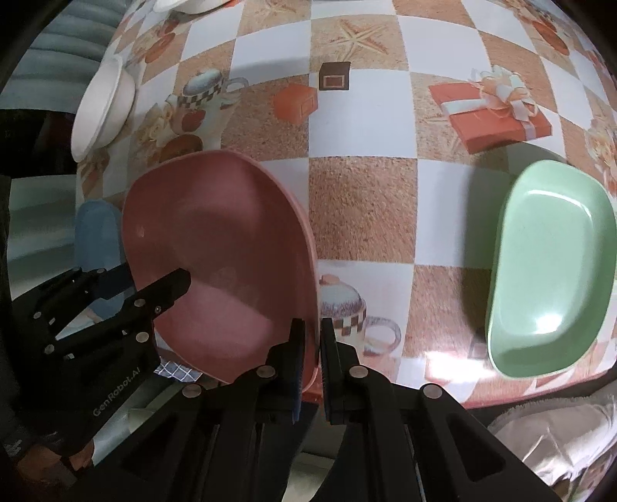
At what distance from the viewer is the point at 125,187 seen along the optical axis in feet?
0.878

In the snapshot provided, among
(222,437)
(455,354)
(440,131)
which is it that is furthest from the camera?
(455,354)

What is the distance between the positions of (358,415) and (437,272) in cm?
16.0

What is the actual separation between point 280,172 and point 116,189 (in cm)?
29.9

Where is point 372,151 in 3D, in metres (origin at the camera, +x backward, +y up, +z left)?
(-0.185, 0.097, -0.053)

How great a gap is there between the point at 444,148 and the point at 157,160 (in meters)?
0.324

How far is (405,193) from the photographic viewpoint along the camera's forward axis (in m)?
0.185

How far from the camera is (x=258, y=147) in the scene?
205 mm

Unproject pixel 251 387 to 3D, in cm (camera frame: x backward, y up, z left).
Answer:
(-7.0, -4.1, 2.0)

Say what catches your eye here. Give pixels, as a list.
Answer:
- green plate (551, 270)
- checked tablecloth (362, 216)

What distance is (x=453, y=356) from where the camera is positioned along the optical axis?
198 mm

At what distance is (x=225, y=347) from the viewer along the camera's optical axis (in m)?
0.167

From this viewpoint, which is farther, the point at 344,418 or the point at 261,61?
the point at 261,61

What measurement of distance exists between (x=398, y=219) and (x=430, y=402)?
15.8cm

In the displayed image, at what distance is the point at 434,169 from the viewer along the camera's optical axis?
0.569ft

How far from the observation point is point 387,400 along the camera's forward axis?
2.46 inches

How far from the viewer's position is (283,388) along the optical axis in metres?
0.075
